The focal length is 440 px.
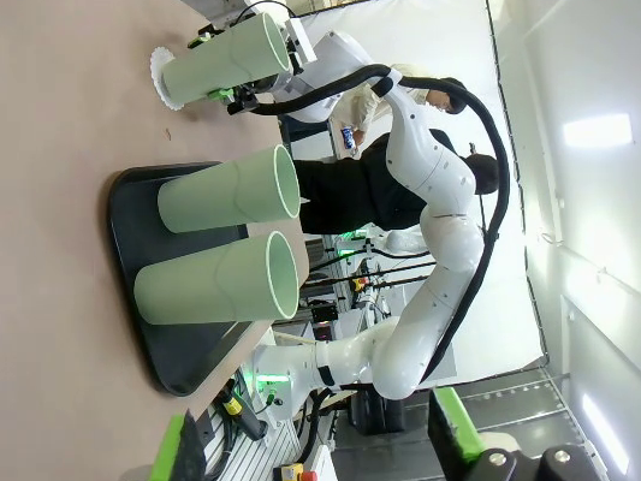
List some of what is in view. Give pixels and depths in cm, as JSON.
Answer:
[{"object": "cups", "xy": [223, 189], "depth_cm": 46.0}]

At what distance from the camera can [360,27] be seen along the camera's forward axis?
2.906m

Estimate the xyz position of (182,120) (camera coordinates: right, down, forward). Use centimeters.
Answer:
(-20.1, -17.4, 59.7)

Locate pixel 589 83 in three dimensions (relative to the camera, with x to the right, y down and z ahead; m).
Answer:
(1.984, -1.161, 2.649)

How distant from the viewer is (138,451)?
14.53 inches

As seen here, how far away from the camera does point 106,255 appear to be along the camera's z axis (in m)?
0.391

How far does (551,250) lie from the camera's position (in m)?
3.714

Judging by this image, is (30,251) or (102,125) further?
(102,125)

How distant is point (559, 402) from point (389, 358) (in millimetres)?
3495

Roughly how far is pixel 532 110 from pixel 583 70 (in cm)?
88.7

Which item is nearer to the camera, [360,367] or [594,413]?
[360,367]

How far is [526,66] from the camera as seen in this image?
11.376ft

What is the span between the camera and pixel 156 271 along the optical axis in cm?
42.0

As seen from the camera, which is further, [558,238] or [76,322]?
[558,238]

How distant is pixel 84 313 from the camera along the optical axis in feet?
1.130

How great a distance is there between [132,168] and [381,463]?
9.397 ft

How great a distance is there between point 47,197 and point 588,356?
13.044ft

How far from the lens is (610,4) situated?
7.039ft
